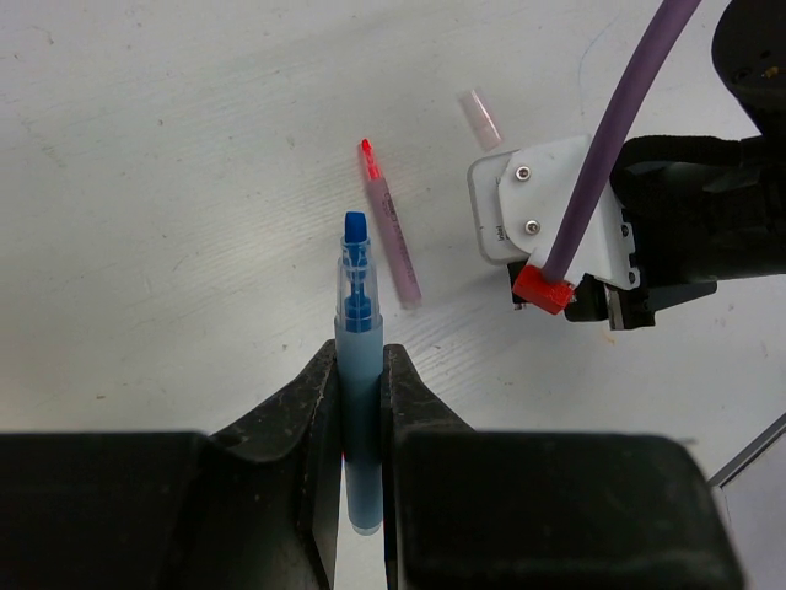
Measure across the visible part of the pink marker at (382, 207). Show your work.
Real size ≈ 10.4 cm
Endpoints: (362, 141), (413, 306)
Size in pixels = √((413 - 362)² + (306 - 141)²) = 173 px
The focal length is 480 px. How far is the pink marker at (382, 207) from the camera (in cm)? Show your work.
Distance from the camera = focal length × real size / size in pixels = 480 × 10.4 / 173 = 28.9 cm
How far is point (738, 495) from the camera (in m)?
0.380
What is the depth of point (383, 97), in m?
0.299
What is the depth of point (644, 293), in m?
0.210
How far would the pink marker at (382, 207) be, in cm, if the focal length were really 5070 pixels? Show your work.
Distance from the camera = focal length × real size / size in pixels = 5070 × 10.4 / 173 = 304.8 cm
